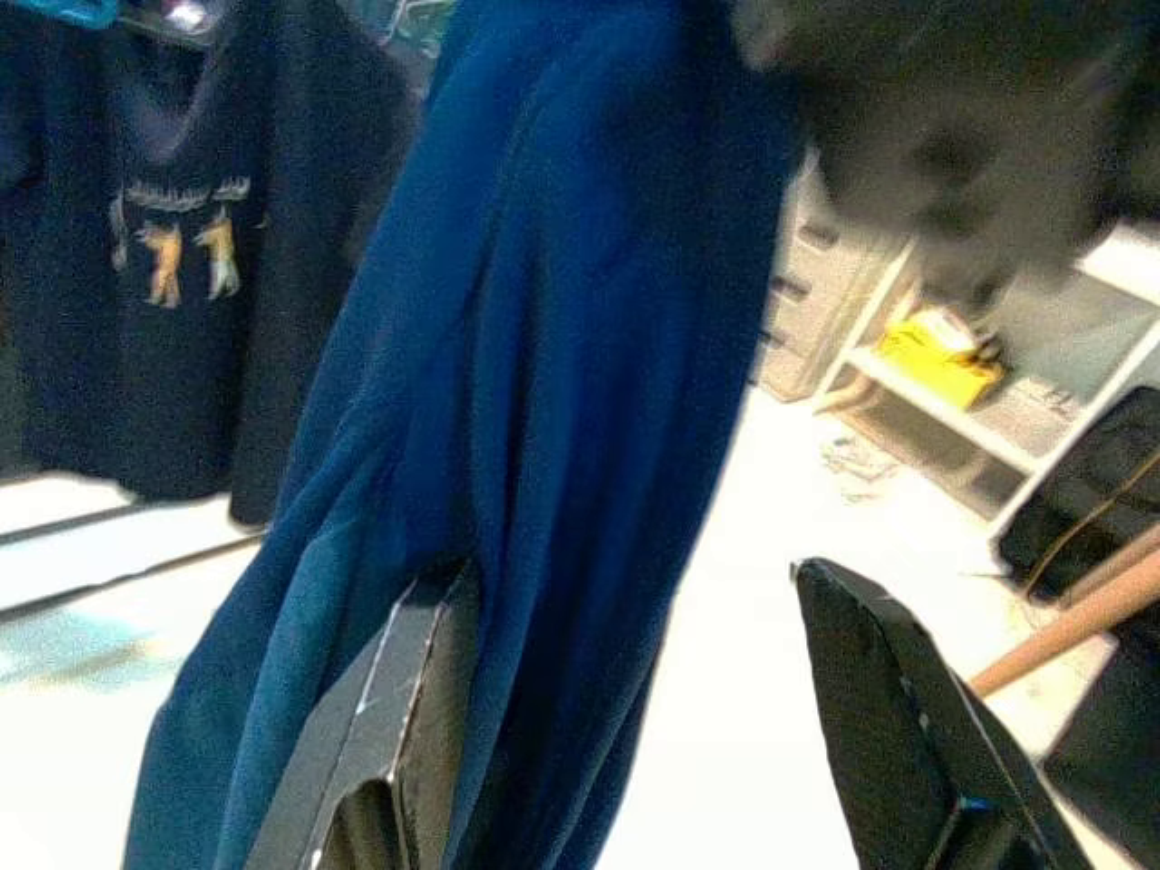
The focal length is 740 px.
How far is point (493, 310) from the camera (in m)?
0.110
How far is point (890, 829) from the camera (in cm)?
7.9
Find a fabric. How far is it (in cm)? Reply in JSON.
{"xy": [187, 189], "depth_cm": 55.7}
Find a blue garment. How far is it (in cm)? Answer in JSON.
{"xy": [521, 408], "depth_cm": 10.6}
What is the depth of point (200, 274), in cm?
59.1
